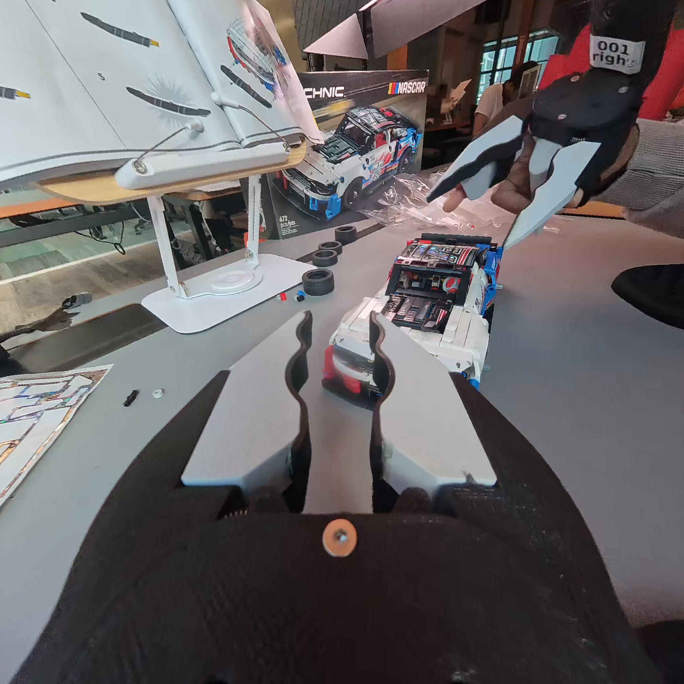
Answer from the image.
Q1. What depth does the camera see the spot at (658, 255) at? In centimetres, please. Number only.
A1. 40.1

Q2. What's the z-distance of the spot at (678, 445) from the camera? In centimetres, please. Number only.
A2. 18.2

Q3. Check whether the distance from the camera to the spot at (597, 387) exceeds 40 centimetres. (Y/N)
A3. N

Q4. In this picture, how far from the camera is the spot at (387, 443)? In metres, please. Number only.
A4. 0.072

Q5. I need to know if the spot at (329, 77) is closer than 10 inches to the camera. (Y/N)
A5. N

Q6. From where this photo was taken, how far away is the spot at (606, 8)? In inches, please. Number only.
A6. 7.7

